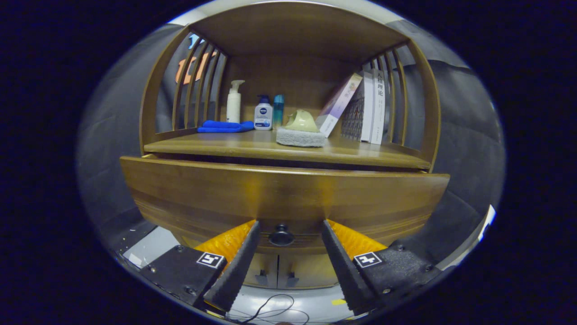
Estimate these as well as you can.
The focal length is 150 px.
more remote of the spot at pixel (383, 116) and the spot at pixel (225, 253):
The spot at pixel (383, 116).
the spot at pixel (391, 105) range from camera:
11.3 inches.
true distance the spot at pixel (391, 105) to the spot at pixel (225, 253):
17.8 inches.
measured depth of the spot at pixel (362, 119):
13.4 inches.
line length the spot at pixel (331, 110) to the spot at pixel (303, 83):
8.5 inches.
the spot at pixel (331, 110) distance to camera:
13.1 inches.
